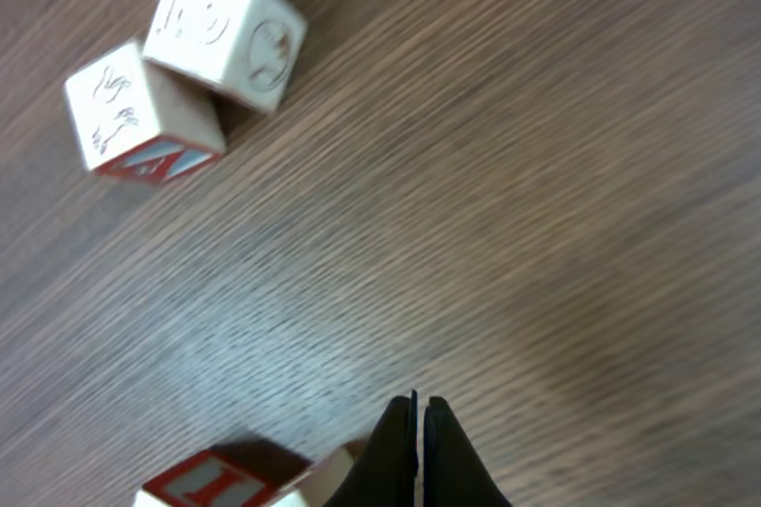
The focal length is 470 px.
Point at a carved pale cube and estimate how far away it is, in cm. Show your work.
Location: (143, 116)
Opposite edges: (116, 49), (165, 179)
Size in pixels = √((165 - 116)² + (179 - 49)²) = 139 px
Physical size ≈ 4.1 cm
Depth = focal length · physical size / size in pixels = 470 · 4.1 / 139 = 13.9 cm
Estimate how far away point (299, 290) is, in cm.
15.4
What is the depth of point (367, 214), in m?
0.15
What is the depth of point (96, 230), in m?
0.17
